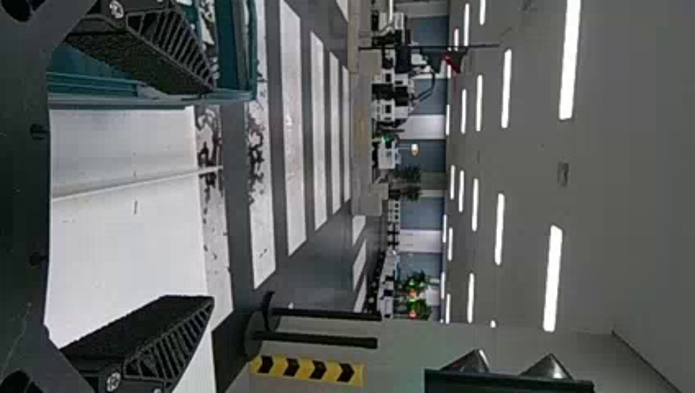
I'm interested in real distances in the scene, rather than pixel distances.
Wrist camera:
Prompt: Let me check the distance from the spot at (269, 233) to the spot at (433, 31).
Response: Around 12900 millimeters

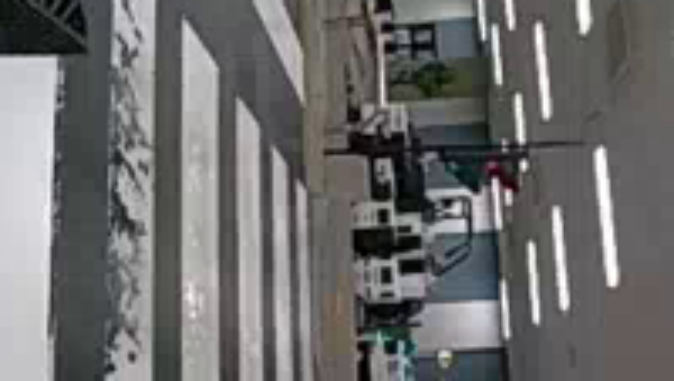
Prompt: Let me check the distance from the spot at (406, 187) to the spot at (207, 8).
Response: Around 6653 millimeters

